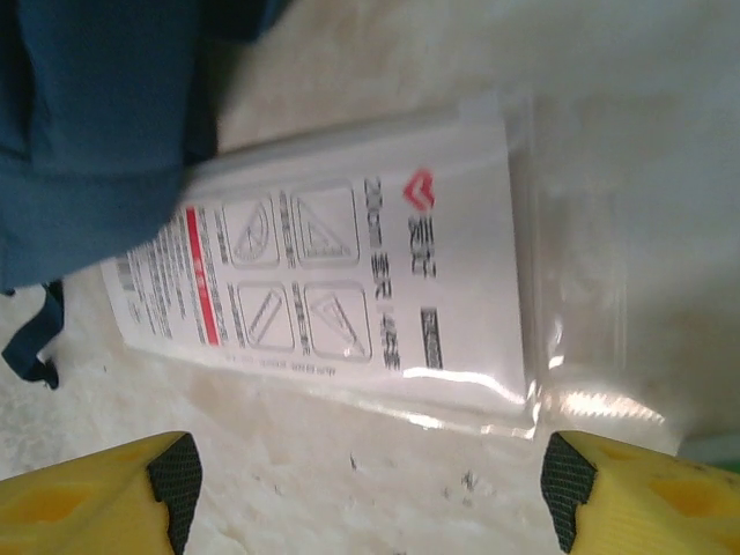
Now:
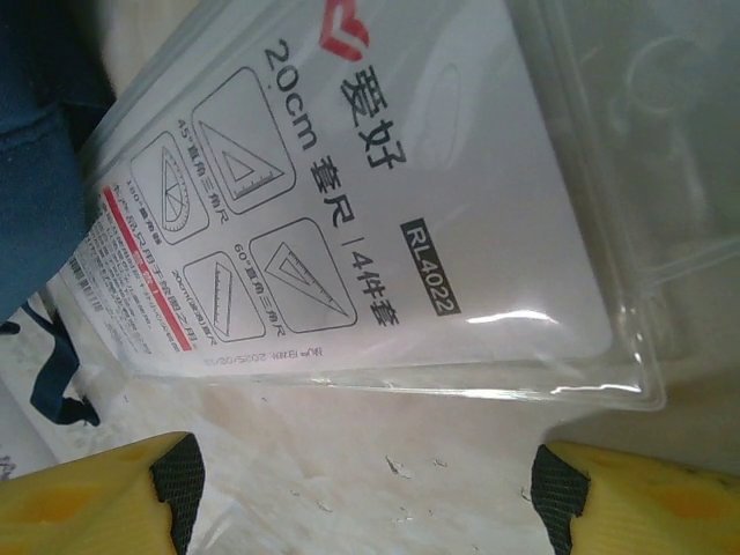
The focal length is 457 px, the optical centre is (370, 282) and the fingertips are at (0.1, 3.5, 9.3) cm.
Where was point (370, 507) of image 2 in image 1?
[322, 494]
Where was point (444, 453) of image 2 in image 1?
[398, 458]
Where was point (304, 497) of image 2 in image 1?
[263, 481]
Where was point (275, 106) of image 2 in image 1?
[359, 213]
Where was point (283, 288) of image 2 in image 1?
[321, 323]
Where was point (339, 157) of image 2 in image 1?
[393, 258]
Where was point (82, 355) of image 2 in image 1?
[70, 322]
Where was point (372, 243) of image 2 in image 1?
[398, 314]
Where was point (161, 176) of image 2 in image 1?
[249, 219]
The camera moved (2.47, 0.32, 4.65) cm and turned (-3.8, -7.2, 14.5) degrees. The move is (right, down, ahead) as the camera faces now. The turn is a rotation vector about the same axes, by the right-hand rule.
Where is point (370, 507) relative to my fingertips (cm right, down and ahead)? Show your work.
In image 1: (322, 494)
Lens distortion: small
Without the rotation = (322, 494) rotated by (3.8, 7.2, -14.5) degrees = (429, 457)
Parallax in x = 429 - 370 = 59 px
Pixels from centre = 429 - 370 = 59 px
Depth = (focal length × move right - pixels from centre × move ahead) / parallax = (457 × 2.47 - 59 × 4.65) / 59 = (1128.79 - 274.35) / 59 = 854.44 / 59 = 14.5 cm
Right of the camera = (x - centre x) × depth / focal length = (370 - 370) × 14.5 / 457 = 0.0 cm
Down from the camera = (y - centre y) × depth / focal length = (507 - 282) × 14.5 / 457 = 7.1 cm
From the fingertips = (right, down, depth) - fingertips = (0.0, 7.1, 14.5) - (0.1, 3.5, 9.3) = (-0.1, 3.6, 5.2) cm
Would the fingertips close on that exact spot? no
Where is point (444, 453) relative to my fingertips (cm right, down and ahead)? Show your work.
In image 1: (398, 458)
Lens distortion: small
Without the rotation = (398, 458) rotated by (3.8, 7.2, -14.5) degrees = (494, 408)
Parallax in x = 494 - 444 = 50 px
Pixels from centre = 494 - 370 = 124 px
Depth = (focal length × move right - pixels from centre × move ahead) / parallax = (457 × 2.47 - 124 × 4.65) / 50 = (1128.79 - 576.6) / 50 = 552.19 / 50 = 11.0 cm
Right of the camera = (x - centre x) × depth / focal length = (444 - 370) × 11.0 / 457 = 1.8 cm
Down from the camera = (y - centre y) × depth / focal length = (453 - 282) × 11.0 / 457 = 4.1 cm
From the fingertips = (right, down, depth) - fingertips = (1.8, 4.1, 11.0) - (0.1, 3.5, 9.3) = (1.7, 0.6, 1.7) cm
Would the fingertips close on that exact spot? maybe
